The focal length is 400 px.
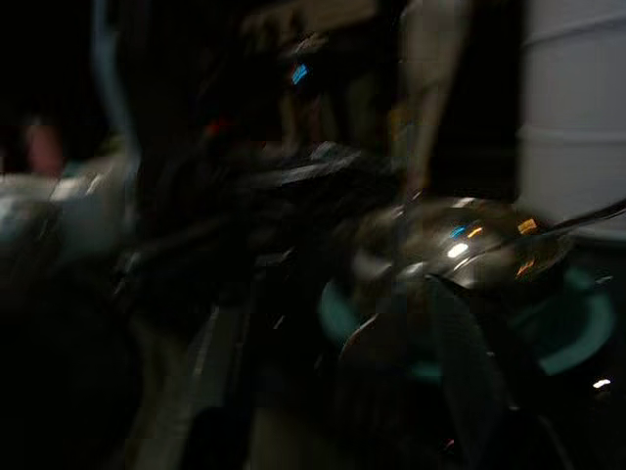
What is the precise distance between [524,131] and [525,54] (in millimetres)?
83

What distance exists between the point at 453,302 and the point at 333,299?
0.226m

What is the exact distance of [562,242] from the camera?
0.800ft

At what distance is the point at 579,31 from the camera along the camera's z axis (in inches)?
14.27

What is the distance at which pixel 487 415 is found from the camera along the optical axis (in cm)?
7.3

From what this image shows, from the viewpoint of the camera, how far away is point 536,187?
0.450 m

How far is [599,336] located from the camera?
9.39 inches

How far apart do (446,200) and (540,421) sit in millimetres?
284

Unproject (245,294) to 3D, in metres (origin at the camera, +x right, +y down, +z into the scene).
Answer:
(-0.016, 0.016, 0.092)

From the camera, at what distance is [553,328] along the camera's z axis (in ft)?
0.852

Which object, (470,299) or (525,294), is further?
(525,294)

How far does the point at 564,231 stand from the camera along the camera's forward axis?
0.835ft

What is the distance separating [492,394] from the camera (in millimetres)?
72

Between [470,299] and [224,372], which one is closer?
[224,372]

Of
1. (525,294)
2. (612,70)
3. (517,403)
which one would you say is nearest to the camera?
(517,403)

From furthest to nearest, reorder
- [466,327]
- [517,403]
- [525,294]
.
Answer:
[525,294] → [466,327] → [517,403]

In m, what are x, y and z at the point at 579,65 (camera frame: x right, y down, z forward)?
(0.250, -0.149, 0.371)

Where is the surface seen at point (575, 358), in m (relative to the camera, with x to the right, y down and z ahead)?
(0.152, 0.079, 0.227)

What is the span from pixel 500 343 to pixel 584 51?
39.8 cm

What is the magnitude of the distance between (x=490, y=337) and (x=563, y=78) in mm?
407

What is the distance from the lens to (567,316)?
266 millimetres

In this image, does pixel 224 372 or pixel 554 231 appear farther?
pixel 554 231
